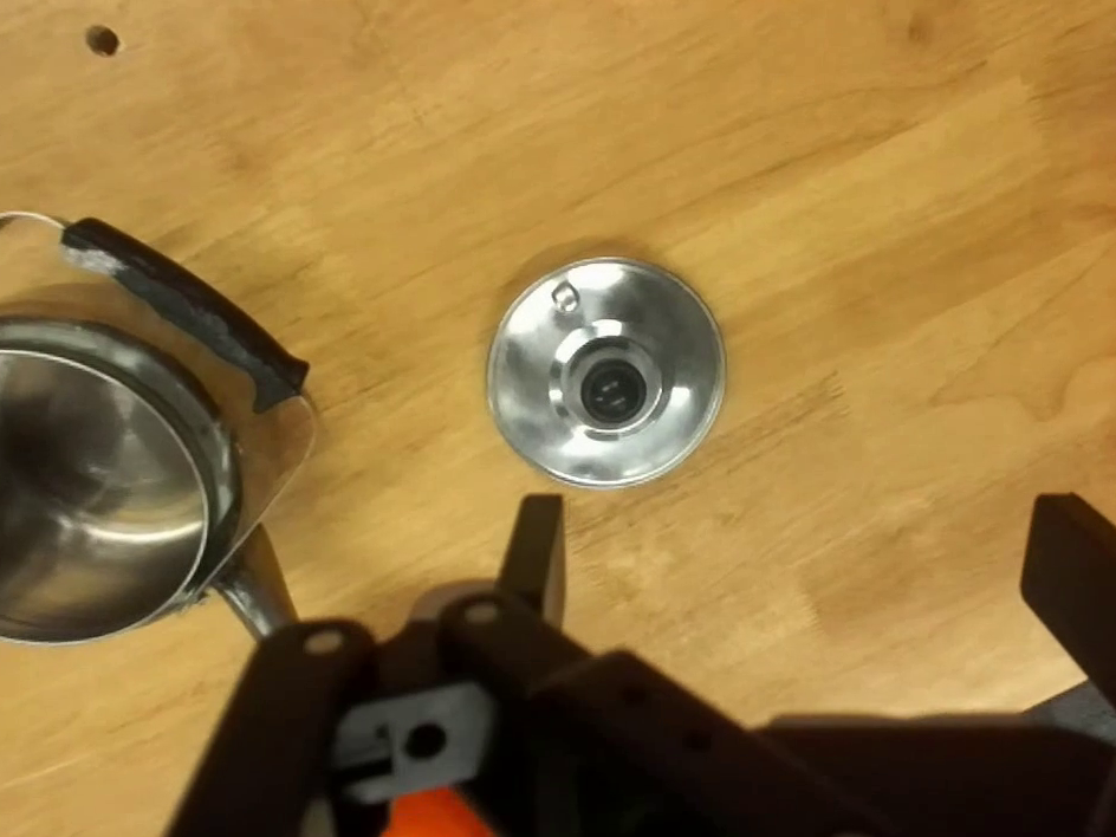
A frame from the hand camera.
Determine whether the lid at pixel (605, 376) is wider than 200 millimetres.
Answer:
No
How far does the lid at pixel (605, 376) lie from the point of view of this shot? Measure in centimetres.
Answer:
35 centimetres
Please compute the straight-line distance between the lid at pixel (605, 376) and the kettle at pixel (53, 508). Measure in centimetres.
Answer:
21 centimetres
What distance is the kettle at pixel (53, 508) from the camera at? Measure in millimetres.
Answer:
325 millimetres
